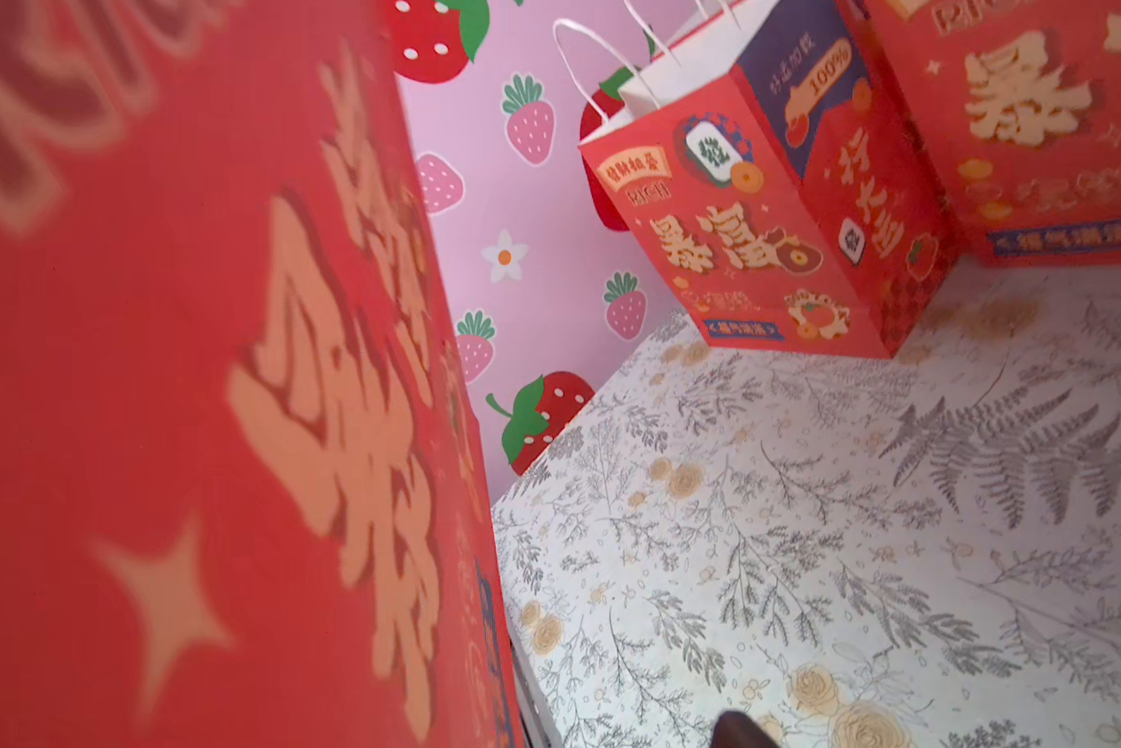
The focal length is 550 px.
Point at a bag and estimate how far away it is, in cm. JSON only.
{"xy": [755, 161], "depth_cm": 39.9}
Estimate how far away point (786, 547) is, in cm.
43.5
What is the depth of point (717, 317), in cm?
60.1
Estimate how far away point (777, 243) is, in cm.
45.4
